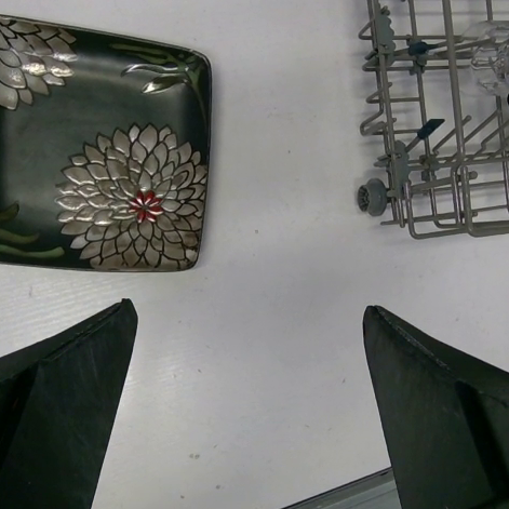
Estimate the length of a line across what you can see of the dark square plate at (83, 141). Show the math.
Physical span ≈ 19.5 cm
Opposite edges: (74, 268), (89, 31)
Apparent span = sqrt((89 - 74)^2 + (268 - 31)^2) = 237 px
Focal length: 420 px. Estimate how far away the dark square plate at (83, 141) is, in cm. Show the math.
Depth = focal length * physical span / apparent span = 420 * 19.5 / 237 = 34.6 cm
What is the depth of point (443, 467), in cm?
8.4
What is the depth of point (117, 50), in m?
0.35
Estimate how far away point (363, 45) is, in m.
0.42
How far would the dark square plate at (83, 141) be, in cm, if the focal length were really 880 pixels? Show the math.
Depth = focal length * physical span / apparent span = 880 * 19.5 / 237 = 72.4 cm
